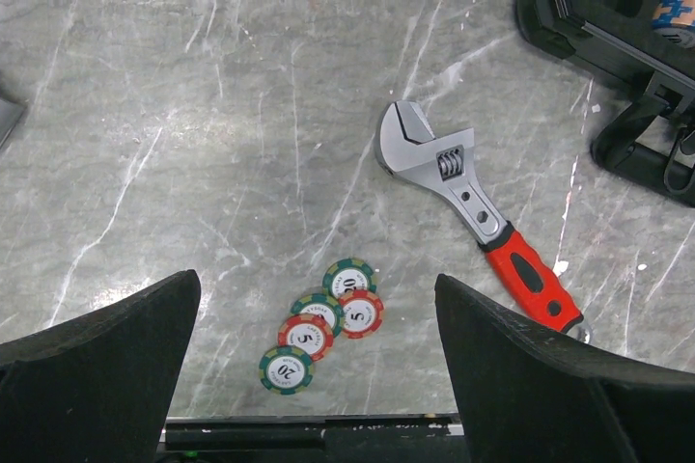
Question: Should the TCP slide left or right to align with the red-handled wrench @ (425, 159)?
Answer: Right.

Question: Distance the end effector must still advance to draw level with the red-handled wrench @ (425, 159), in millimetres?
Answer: 137 millimetres more.

